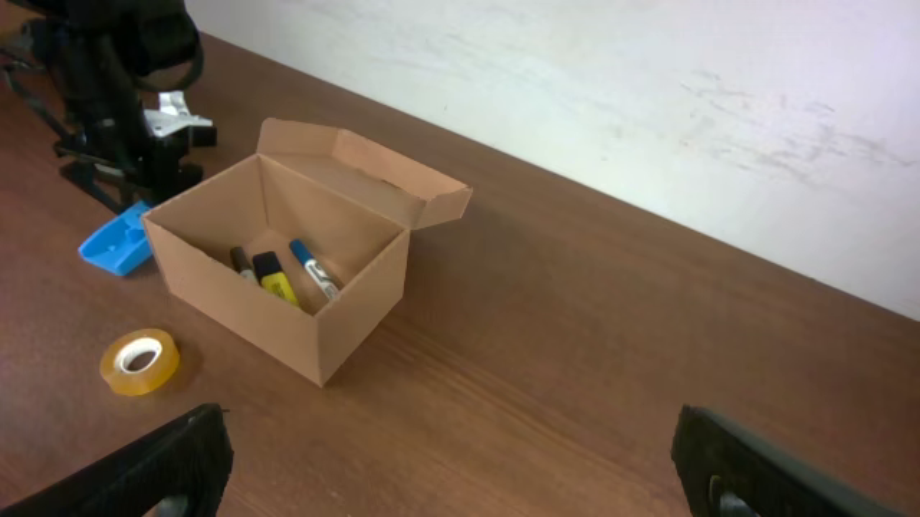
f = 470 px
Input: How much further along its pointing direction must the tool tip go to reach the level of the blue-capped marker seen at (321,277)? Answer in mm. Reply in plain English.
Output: Looking down the gripper's axis, the fingertips are behind the blue-capped marker seen at (321,277) by 365mm.
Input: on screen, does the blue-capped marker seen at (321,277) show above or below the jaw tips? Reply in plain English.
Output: The blue-capped marker seen at (321,277) appears above the jaw tips in the picture.
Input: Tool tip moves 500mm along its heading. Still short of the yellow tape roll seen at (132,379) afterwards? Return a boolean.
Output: false
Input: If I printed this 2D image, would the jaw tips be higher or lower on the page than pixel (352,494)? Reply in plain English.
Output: The jaw tips are higher in the 2D image.
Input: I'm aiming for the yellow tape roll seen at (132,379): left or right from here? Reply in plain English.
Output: To reach the yellow tape roll seen at (132,379), the hand has to go left.
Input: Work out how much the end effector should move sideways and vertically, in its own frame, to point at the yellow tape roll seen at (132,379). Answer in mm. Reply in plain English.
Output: To center the yellow tape roll seen at (132,379) on the tool axis, the gripper moves 268mm left and 180mm down.
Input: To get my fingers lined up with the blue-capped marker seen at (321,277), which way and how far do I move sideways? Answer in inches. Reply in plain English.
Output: For the fingers to line up with the blue-capped marker seen at (321,277), the hand should shift 5.7in left.
